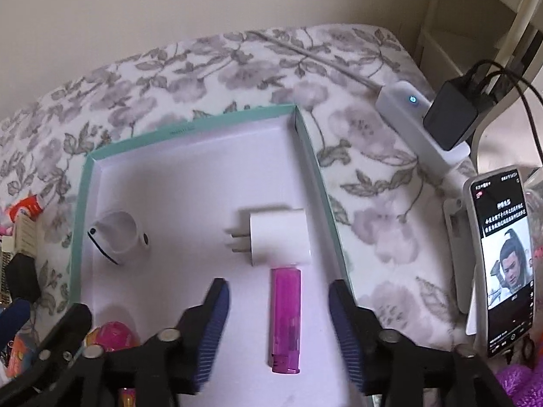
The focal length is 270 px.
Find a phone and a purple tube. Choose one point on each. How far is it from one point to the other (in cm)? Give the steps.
Phone: pixel (493, 196), depth ≈ 16.1 cm
Purple tube: pixel (284, 278), depth ≈ 20.0 cm
Gap across the image ≈ 17.9 cm
Depth gap = 20.0 − 16.1 = 3.9 cm
Distance = √(gap across the image² + depth gap²) = √(17.9² + 3.9²) = 18.3 cm
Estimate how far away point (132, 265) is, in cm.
21.4
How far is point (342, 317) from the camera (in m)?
0.09
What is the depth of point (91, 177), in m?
0.23
